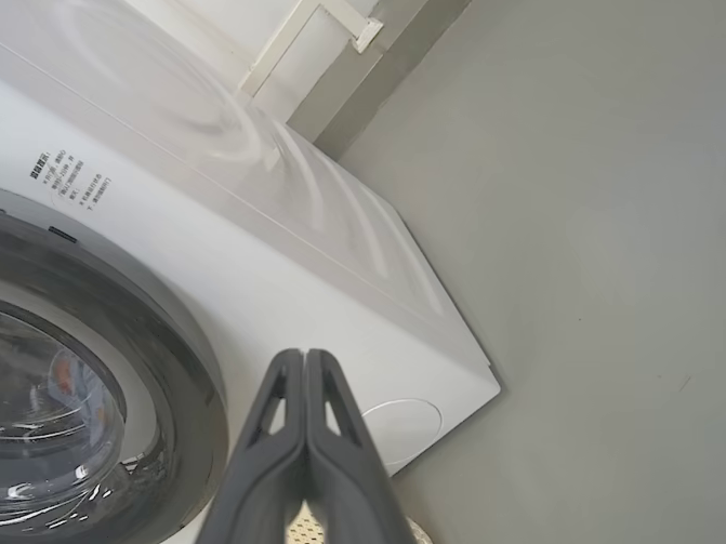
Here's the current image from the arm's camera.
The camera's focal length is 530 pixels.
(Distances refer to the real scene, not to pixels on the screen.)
Q1. Checking: how far is the point at (x=256, y=54) from the point at (x=410, y=422)? Tell me briefly.
A1. 32.7 in or so.

Q2. 28 in — is the point at (x=256, y=54) closer than that to the camera?
A2. No.

Q3. What's the depth of the point at (x=558, y=372) in this frame? Tell me briefly.
A3. The camera is 20.3 in from the point at (x=558, y=372).

Q4. What's the as-the-crow-flies distance from the point at (x=171, y=5) to the point at (x=650, y=40)? Tell me briefly.
A4. approx 31.4 in

